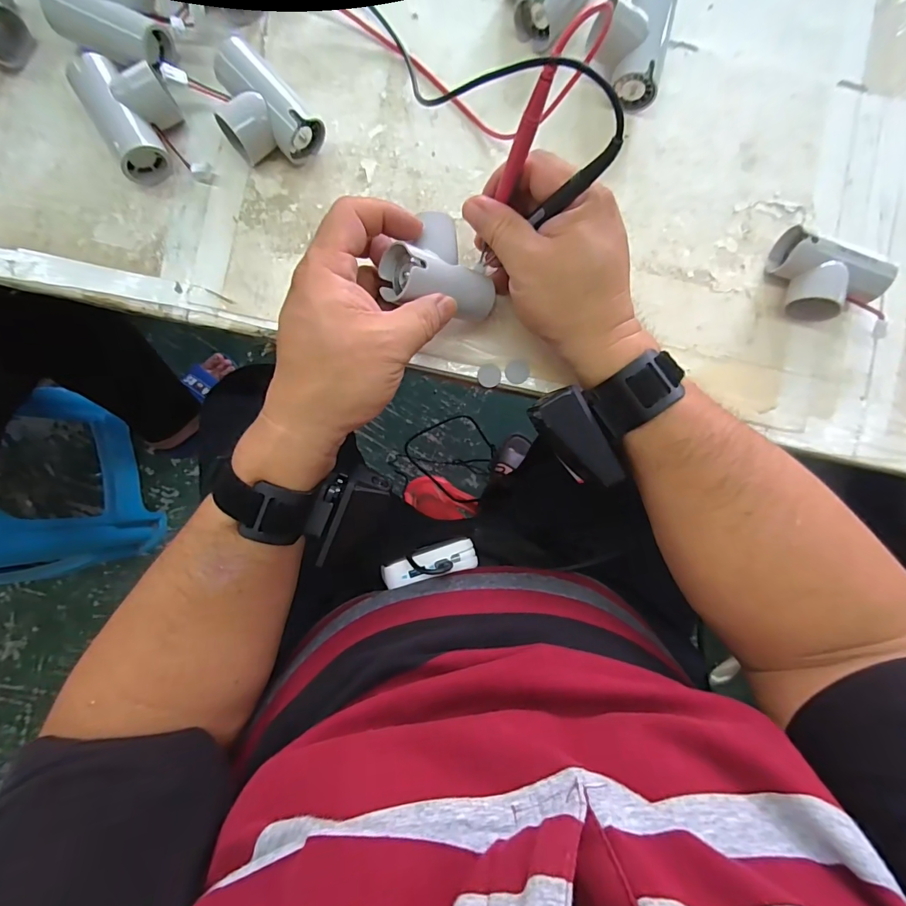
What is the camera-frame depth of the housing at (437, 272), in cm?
29.0
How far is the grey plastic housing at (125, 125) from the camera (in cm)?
31.0
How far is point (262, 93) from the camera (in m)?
0.295
